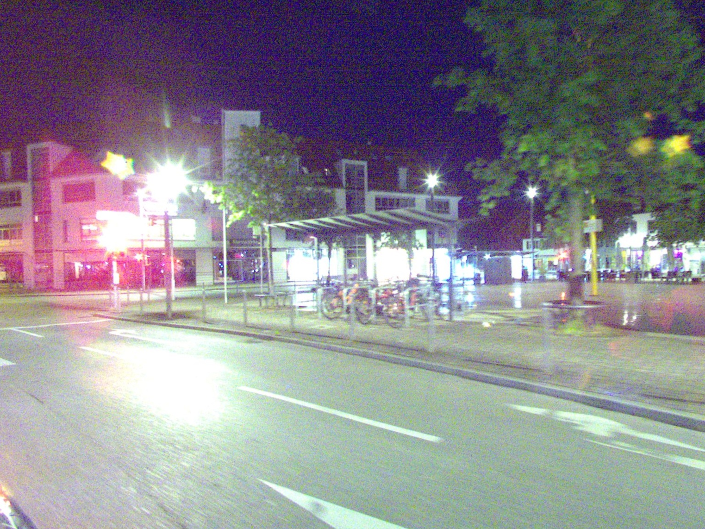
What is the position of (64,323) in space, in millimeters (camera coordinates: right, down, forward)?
(-9522, 1902, 15498)

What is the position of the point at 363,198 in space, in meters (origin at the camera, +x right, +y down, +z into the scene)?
(1.34, -7.56, 54.47)

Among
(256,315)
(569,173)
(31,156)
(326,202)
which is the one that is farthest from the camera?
(31,156)

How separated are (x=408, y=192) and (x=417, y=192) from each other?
1416 millimetres

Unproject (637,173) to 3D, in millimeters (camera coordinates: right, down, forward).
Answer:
(5545, -1725, 8863)

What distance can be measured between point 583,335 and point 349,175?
51.5m

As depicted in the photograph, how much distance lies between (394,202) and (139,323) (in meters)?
44.5

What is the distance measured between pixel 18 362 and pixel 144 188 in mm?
38033

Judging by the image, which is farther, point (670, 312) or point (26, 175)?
point (26, 175)

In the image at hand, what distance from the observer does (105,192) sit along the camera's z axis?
135 feet

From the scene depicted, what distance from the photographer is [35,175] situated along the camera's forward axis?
148 ft

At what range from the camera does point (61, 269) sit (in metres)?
43.2

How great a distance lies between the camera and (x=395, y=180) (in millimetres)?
57262

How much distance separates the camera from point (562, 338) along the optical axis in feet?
26.1

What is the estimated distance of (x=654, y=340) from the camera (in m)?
7.63

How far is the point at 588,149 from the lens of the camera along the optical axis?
341 inches

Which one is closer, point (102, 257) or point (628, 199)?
point (628, 199)

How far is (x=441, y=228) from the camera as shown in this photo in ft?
35.9

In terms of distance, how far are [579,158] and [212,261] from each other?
41033mm

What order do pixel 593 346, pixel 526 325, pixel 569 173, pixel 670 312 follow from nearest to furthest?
pixel 593 346
pixel 569 173
pixel 526 325
pixel 670 312

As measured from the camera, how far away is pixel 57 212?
142 ft

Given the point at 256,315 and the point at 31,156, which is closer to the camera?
the point at 256,315

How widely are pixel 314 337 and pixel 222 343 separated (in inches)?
82.9
